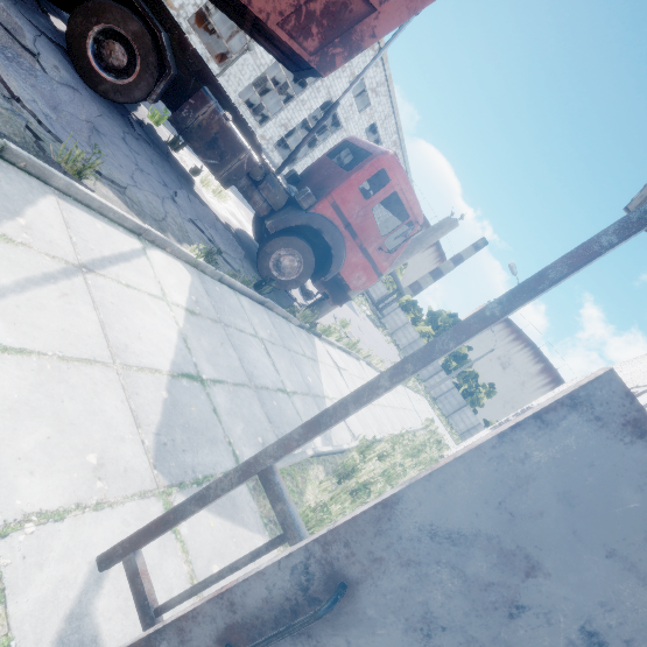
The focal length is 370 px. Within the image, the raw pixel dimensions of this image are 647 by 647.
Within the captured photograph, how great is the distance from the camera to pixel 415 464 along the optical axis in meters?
9.81

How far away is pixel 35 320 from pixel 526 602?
9.69 feet

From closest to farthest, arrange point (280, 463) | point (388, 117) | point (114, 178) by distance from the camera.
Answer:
point (280, 463) < point (114, 178) < point (388, 117)

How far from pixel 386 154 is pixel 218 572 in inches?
296

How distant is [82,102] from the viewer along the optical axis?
16.7ft

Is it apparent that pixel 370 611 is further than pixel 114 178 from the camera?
No

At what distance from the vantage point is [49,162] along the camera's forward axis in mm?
3701

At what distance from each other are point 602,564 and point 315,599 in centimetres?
73

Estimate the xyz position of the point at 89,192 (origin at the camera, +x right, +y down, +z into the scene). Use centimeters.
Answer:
(-233, -129, 382)

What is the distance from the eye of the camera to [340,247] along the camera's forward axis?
26.7 ft

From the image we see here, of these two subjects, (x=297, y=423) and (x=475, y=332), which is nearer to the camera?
(x=475, y=332)

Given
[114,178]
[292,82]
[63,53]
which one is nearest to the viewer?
[114,178]

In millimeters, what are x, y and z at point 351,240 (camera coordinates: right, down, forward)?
(610, -1764, 8162)

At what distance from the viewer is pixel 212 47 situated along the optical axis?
23501 mm

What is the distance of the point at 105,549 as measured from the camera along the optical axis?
6.30ft

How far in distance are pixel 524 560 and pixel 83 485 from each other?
7.16 ft

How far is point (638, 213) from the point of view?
1396 mm

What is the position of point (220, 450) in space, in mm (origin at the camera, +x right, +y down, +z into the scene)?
(-917, 1146, 3296)

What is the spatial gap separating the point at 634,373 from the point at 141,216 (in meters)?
11.4

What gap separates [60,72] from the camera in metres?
5.45

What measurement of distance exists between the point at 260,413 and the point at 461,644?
3.67 meters

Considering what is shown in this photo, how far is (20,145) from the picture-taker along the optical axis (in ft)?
11.7

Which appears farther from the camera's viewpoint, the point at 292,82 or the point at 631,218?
the point at 292,82
